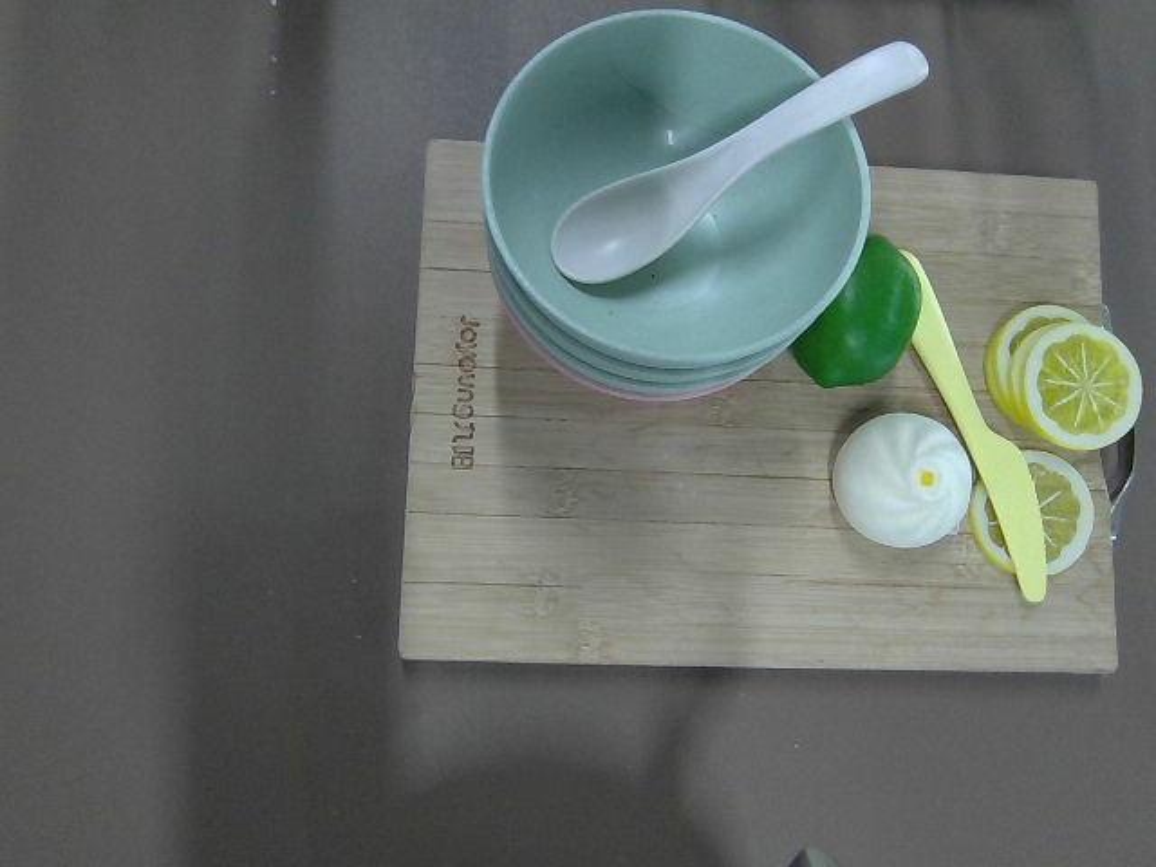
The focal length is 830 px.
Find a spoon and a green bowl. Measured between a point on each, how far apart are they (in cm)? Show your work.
Spoon: pixel (624, 224), depth ≈ 32.8 cm
Green bowl: pixel (636, 89), depth ≈ 32.6 cm
Offset across the image ≈ 5.3 cm
Depth offset = 32.8 - 32.6 = 0.2 cm
Total distance = √(offset across the image² + depth offset²) = √(5.3² + 0.2²) = 5.3 cm
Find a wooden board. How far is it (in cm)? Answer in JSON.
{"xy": [591, 528], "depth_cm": 37.9}
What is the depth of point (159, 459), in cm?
37.8
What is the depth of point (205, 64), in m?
0.403
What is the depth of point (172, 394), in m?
0.382
